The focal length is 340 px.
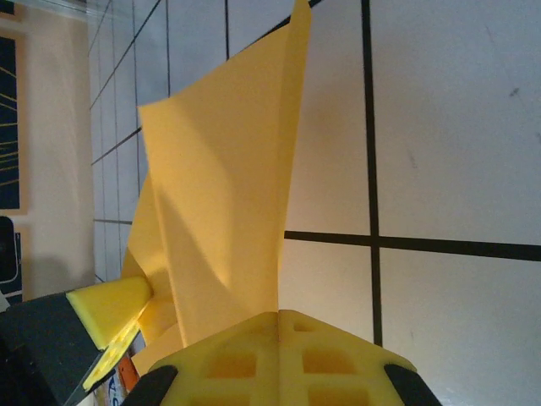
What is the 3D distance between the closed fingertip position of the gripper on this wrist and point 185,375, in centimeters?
3.7

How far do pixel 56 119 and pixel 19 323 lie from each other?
590mm

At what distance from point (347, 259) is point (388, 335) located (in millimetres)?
31

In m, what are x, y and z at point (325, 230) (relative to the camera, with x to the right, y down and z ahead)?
(0.023, 0.010, 0.140)

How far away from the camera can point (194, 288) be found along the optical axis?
0.137m

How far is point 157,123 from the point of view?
146 millimetres

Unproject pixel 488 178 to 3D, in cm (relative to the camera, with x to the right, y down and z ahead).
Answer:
(5.9, -0.8, 9.0)

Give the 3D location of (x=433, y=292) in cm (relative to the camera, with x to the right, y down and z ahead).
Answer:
(5.1, 2.7, 10.3)

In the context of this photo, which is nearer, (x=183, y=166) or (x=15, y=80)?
(x=183, y=166)

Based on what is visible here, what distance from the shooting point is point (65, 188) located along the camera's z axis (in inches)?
25.16

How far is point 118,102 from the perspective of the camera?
16.80 inches

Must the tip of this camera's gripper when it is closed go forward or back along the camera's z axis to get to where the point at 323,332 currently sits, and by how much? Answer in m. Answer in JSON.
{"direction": "back", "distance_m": 0.017}

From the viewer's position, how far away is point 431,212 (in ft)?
0.338

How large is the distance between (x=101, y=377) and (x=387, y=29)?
221mm

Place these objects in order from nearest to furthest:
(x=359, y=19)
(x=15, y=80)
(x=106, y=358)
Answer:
(x=359, y=19)
(x=106, y=358)
(x=15, y=80)

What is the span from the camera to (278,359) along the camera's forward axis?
0.065 m

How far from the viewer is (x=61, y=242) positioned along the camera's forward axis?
0.634m

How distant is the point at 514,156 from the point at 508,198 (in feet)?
0.035

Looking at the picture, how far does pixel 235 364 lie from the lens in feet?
0.236

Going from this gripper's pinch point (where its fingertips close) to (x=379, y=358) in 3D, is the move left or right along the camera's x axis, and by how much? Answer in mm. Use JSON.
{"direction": "right", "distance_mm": 19}

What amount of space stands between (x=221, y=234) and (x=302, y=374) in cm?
7.6

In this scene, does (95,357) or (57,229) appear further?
(57,229)

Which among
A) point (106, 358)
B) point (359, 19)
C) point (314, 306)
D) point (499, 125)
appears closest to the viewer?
point (499, 125)

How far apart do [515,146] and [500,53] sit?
2.5 centimetres

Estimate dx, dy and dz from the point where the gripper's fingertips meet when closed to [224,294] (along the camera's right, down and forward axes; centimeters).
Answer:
(-2.0, 0.0, 3.6)

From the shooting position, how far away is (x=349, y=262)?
130 millimetres

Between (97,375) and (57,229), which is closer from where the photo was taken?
(97,375)
